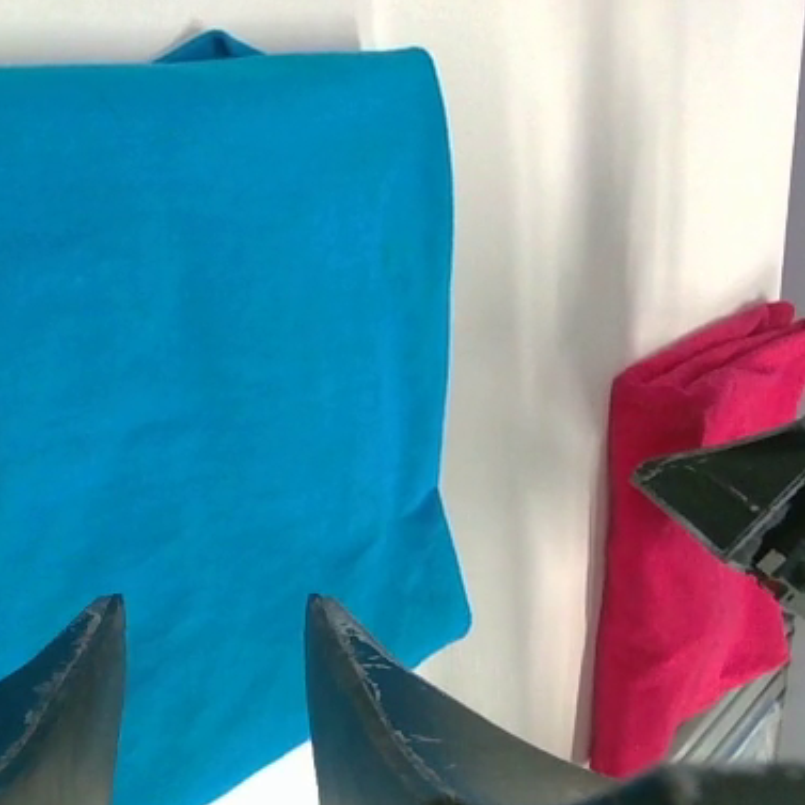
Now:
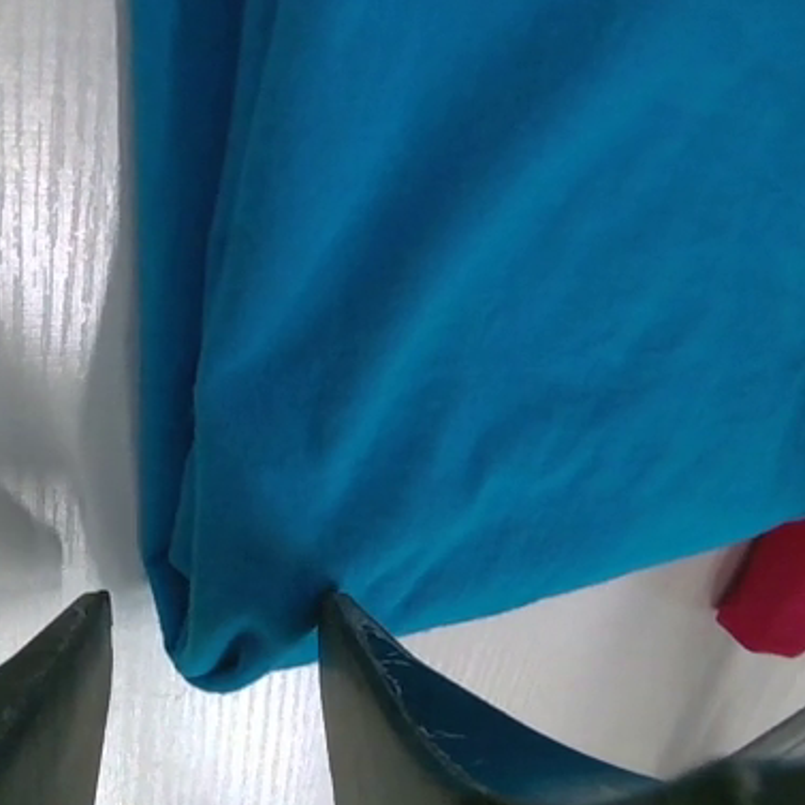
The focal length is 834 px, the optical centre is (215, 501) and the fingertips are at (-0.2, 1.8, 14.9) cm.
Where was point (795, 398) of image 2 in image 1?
[377, 570]
